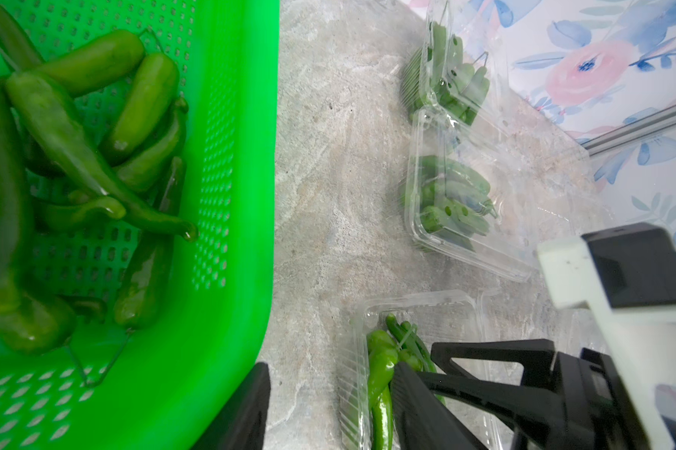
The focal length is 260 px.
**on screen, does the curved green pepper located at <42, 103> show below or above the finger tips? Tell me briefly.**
The curved green pepper located at <42, 103> appears above the finger tips in the picture.

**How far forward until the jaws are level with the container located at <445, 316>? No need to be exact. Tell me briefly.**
0.15 m in the pointing direction.

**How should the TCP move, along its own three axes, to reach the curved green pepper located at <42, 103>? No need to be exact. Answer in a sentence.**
Travel 0.13 m to the left, 0.08 m up and 0.07 m forward.

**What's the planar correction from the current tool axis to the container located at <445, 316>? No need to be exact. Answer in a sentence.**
The alignment correction needed for the container located at <445, 316> in the end effector's frame is 0.12 m to the right and 0.12 m down.

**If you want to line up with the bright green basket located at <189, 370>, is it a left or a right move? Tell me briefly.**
left

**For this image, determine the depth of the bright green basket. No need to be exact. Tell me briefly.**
Maybe 0.10 m.

